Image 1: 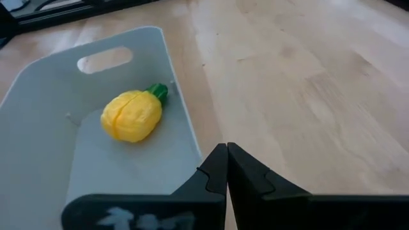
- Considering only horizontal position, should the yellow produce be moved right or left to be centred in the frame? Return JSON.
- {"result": "right"}
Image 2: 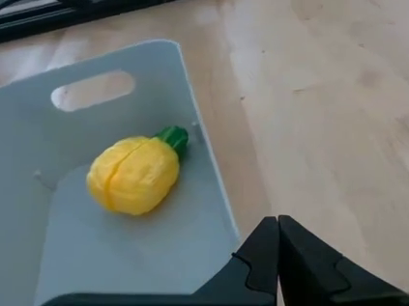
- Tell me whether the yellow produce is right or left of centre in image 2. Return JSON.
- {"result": "left"}
